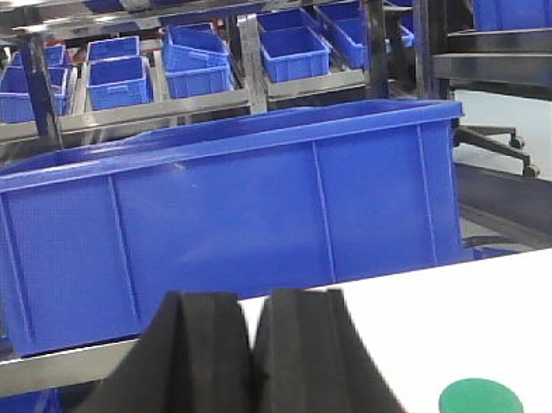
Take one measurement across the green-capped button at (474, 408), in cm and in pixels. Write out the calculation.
Real span ≈ 3.4 cm
Edges: (440, 408), (523, 408)
Apparent span = 523 − 440 = 83 px
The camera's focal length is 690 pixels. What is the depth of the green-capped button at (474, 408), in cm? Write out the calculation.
Distance = focal length × real span ÷ apparent span = 690 × 3.4 ÷ 83 = 28.3 cm
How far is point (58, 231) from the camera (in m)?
0.63
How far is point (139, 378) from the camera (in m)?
0.09
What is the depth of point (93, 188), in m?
0.62
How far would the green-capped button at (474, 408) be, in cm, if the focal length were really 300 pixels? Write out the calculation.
Distance = focal length × real span ÷ apparent span = 300 × 3.4 ÷ 83 = 12.3 cm
